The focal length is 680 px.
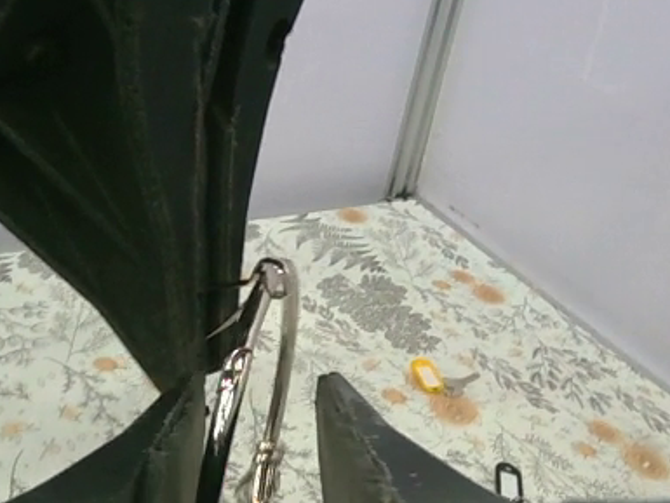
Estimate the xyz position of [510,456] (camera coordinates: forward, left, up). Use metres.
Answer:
(0.591, -0.150, -0.177)

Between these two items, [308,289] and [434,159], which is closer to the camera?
[308,289]

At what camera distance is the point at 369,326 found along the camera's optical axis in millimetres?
720

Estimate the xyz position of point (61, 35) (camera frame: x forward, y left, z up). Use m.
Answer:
(0.127, 0.052, 0.041)

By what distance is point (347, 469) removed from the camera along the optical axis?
0.10 m

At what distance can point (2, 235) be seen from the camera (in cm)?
77.9

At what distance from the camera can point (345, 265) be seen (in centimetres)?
81.5

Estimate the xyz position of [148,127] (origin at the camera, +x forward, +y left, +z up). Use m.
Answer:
(0.117, 0.032, 0.021)

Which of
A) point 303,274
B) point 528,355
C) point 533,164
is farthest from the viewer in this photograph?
point 533,164

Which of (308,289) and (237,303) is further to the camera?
(308,289)

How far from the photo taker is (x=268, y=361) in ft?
2.08

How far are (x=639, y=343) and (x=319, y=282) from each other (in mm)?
357

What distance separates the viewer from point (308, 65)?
884mm

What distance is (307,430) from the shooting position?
1.869ft

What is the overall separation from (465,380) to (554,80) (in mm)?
378

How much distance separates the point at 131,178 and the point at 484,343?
63.8 cm

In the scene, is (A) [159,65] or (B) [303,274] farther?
(B) [303,274]

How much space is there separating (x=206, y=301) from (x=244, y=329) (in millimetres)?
12

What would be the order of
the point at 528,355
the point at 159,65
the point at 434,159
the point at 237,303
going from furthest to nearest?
the point at 434,159 > the point at 528,355 > the point at 237,303 > the point at 159,65

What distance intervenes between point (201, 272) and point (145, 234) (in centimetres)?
1.4

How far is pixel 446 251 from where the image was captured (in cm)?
89.1

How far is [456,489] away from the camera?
0.08 meters

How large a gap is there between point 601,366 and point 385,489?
28.08 inches
